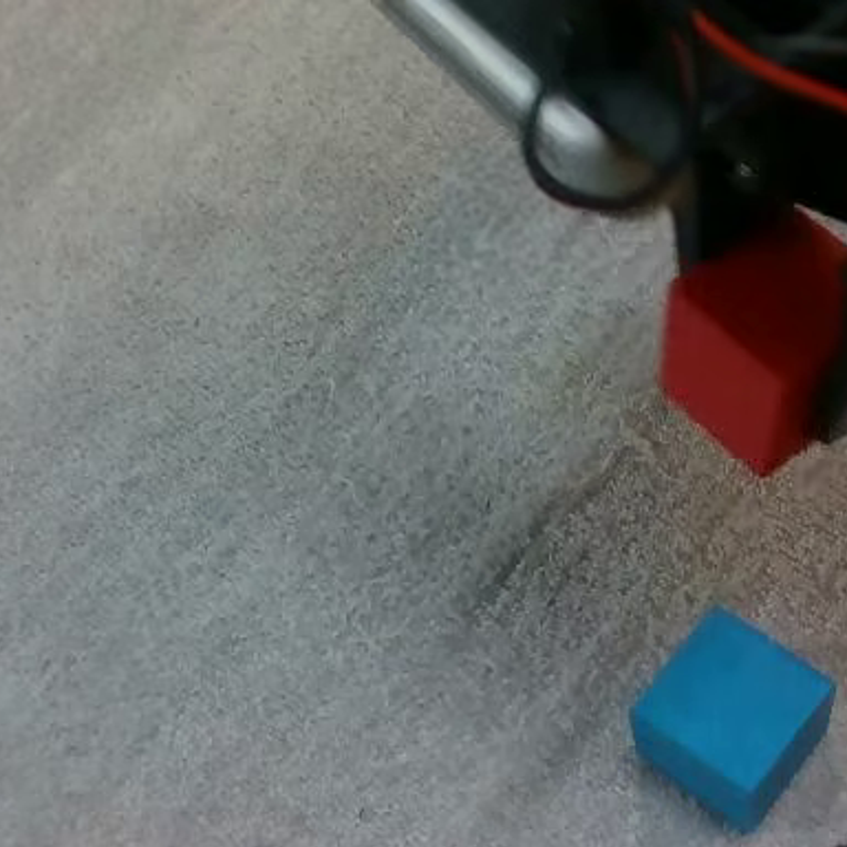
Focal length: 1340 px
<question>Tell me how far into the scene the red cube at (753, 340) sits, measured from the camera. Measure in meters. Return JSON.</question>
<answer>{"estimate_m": 0.304}</answer>
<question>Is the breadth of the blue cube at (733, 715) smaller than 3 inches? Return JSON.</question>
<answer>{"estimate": true}</answer>
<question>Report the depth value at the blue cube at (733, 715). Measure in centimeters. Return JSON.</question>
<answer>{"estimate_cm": 35.7}</answer>
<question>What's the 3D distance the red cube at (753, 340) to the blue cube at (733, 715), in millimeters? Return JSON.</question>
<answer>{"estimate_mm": 106}</answer>
